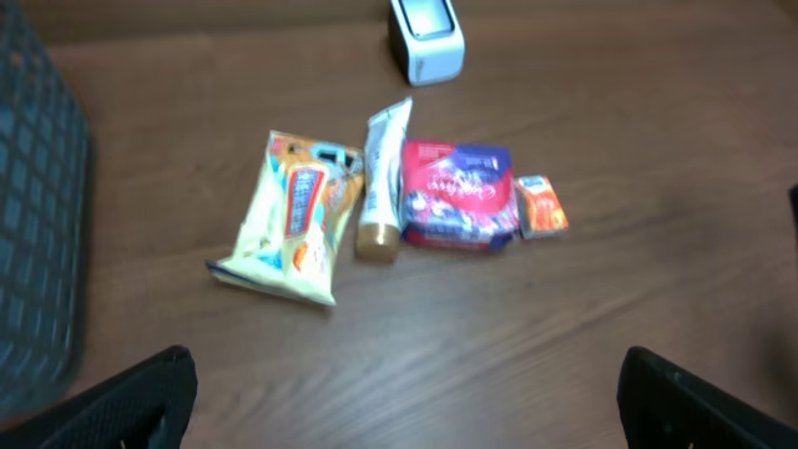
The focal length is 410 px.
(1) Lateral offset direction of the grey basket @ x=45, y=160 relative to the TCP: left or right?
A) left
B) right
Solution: A)
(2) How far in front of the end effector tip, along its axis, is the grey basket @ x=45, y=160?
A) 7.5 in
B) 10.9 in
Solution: B)
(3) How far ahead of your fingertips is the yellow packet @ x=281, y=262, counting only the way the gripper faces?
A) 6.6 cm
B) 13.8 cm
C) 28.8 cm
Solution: C)
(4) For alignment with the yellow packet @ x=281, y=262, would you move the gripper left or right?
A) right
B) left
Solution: B)
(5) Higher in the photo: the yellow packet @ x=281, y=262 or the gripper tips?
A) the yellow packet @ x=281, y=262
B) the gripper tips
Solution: A)
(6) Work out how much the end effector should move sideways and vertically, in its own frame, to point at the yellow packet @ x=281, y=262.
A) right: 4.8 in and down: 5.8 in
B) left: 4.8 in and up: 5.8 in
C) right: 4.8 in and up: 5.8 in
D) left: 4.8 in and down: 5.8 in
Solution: D)
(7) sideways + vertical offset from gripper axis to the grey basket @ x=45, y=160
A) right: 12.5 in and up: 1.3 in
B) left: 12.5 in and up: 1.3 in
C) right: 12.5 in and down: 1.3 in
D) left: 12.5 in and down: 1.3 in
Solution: D)
